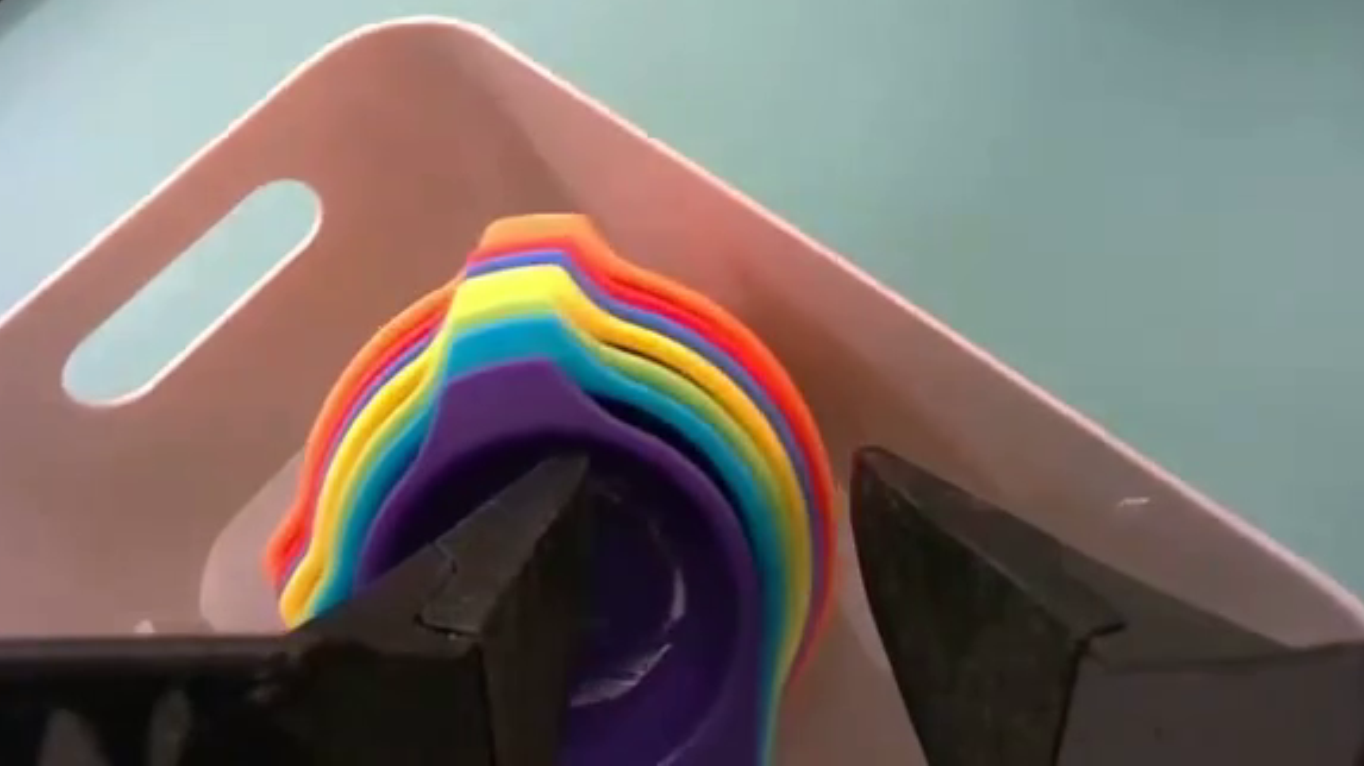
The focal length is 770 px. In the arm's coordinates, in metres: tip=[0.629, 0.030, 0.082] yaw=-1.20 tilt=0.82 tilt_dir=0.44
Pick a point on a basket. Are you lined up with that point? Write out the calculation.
Basket: at (910, 424)
Spot straight below the gripper: (725, 480)
Error right in the image: about 0.033 m
Error up in the image: about 0.016 m
Image right, in the arm's axes = (cos(yaw), sin(yaw)) = (cos(-1.20), sin(-1.20)) = (0.362, -0.932)
Image up, in the arm's axes = (-sin(yaw), cos(yaw)) = (0.932, 0.362)
Move = error right * image right + error up * image up = 0.033 * (0.362, -0.932) + 0.016 * (0.932, 0.362) = (0.027, -0.025) m
Target = tip + move = (0.629, 0.030) + (0.027, -0.025) = (0.656, 0.005) m
Distance to move = sqrt(0.027^2 + (-0.025)^2) = 0.037 m
Lined up (within 0.02 m)? 0.037 >= 0.02, so no
